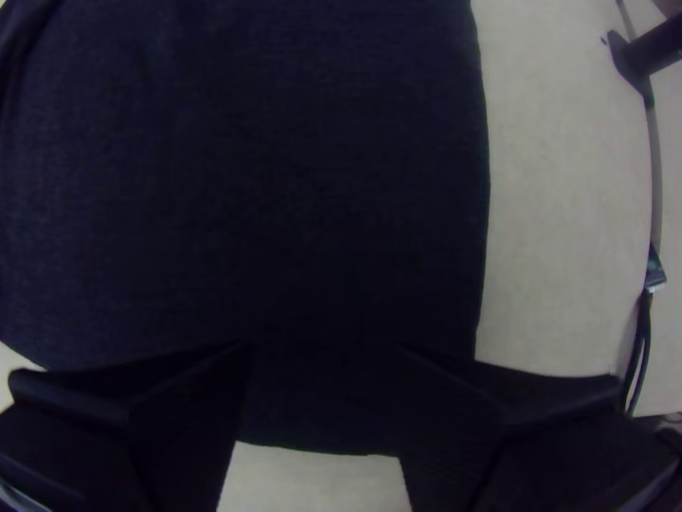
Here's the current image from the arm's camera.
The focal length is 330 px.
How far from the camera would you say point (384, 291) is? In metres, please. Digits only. 0.124
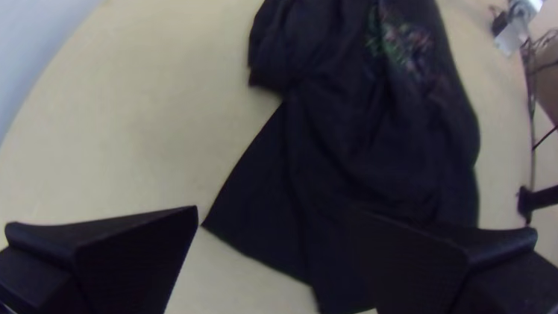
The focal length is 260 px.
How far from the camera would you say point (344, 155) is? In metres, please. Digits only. 0.225
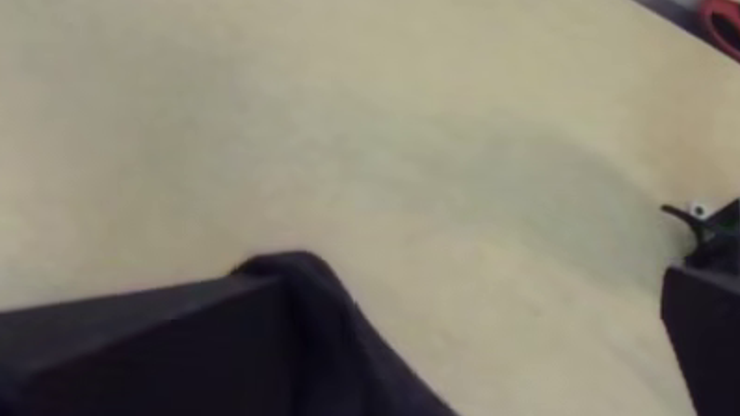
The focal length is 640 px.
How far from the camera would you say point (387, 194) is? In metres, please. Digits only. 0.362
